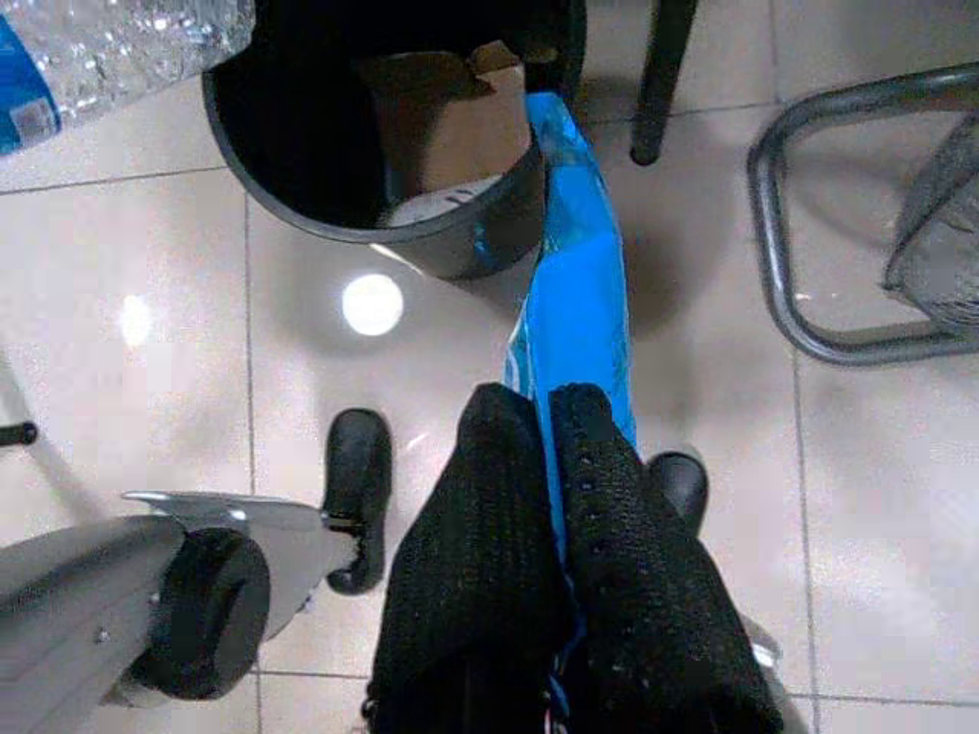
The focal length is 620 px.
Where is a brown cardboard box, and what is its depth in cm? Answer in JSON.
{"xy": [450, 110], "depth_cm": 58.5}
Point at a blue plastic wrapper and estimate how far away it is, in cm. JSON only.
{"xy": [586, 283], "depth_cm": 12.0}
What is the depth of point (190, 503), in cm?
35.8
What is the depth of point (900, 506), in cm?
57.4
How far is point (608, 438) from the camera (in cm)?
7.6
